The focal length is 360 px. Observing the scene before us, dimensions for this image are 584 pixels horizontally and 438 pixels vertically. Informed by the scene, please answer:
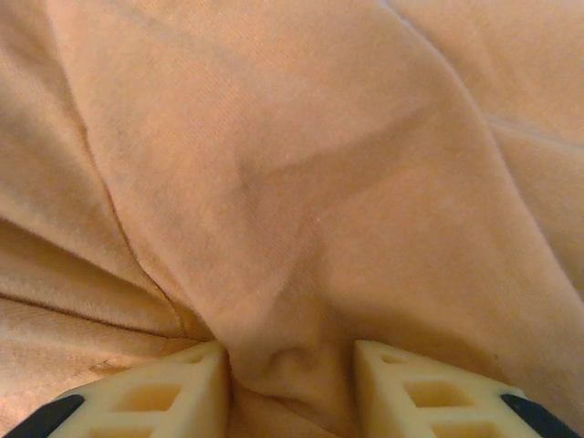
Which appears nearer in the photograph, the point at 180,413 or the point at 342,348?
the point at 180,413

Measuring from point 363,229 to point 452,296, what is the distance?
28 millimetres

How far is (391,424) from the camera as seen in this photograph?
2.55 inches

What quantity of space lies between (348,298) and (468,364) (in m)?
0.04

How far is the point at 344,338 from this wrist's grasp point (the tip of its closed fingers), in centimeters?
1.4

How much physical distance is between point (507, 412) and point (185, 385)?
0.186ft

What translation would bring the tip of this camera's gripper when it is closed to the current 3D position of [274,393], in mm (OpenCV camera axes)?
(-5, 7, -6)

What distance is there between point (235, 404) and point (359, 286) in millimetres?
44

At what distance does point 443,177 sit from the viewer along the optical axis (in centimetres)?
8.9

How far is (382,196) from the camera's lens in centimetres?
9.0

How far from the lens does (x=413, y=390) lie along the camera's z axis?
70 mm

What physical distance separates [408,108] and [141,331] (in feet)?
0.28

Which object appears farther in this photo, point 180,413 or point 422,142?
point 422,142

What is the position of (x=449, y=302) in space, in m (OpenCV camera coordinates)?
(0.039, 0.020, 0.089)

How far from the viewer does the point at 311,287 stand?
0.290ft

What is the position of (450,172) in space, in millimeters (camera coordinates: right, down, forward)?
(39, -12, 89)

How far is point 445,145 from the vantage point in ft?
0.29

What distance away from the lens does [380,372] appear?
0.07 metres

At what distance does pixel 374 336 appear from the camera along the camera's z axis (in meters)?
0.09

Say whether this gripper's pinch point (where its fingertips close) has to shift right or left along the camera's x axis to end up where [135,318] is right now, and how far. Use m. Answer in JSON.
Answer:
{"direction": "left", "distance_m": 0.039}

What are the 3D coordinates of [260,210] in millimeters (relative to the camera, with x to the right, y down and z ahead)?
(-8, -3, 86)

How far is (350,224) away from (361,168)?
0.01 metres

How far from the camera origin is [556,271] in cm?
8.5
